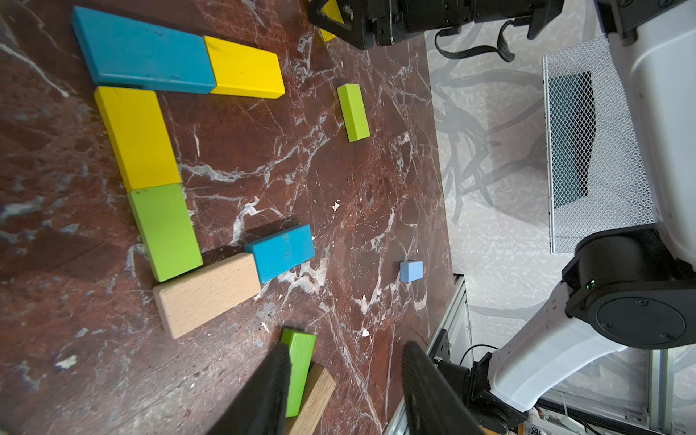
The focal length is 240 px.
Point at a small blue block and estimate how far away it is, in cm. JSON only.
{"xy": [284, 249], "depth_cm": 20.4}
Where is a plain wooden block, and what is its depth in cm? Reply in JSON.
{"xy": [199, 295], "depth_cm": 15.2}
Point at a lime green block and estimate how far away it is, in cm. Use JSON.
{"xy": [301, 342], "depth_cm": 21.3}
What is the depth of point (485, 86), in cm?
57.3
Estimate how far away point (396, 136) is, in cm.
41.1
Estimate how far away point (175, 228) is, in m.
0.145
